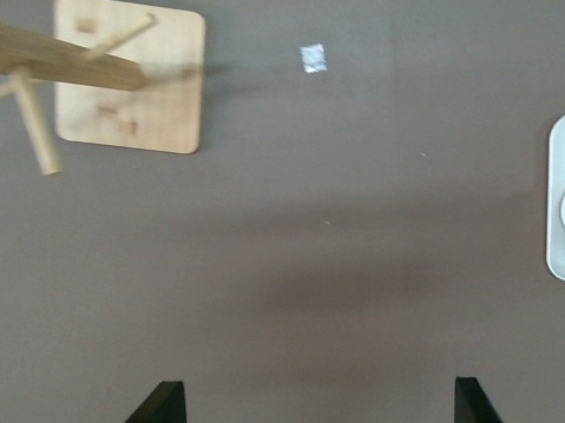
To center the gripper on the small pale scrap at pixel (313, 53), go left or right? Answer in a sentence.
With the gripper as reference, the small pale scrap at pixel (313, 53) sits to the left.
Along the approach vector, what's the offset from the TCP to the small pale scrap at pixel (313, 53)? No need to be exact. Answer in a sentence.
The forward offset of the small pale scrap at pixel (313, 53) from the gripper's fingertips along the tool axis is 15 in.
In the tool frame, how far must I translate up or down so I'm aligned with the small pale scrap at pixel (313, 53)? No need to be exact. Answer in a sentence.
The up/down offset of the small pale scrap at pixel (313, 53) from the tool axis, in the end effector's frame, is 9 in up.
